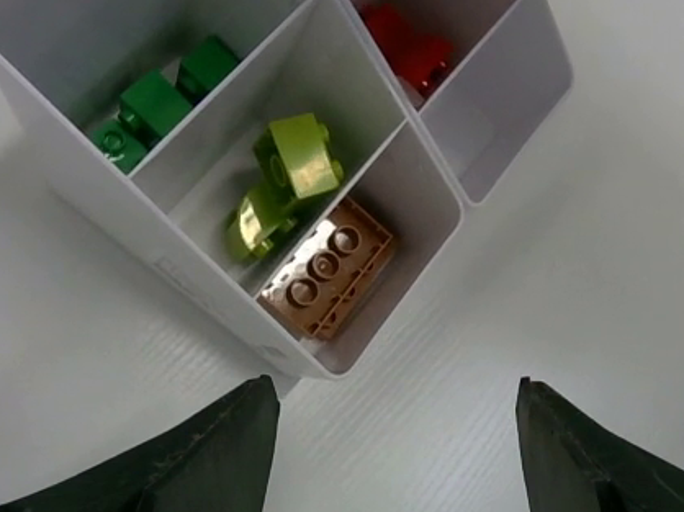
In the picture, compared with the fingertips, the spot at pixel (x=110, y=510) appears lower.
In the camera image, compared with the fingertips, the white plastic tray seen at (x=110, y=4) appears higher.
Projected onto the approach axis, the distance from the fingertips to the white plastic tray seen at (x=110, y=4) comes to 12.8 cm.
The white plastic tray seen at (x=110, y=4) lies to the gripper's left.
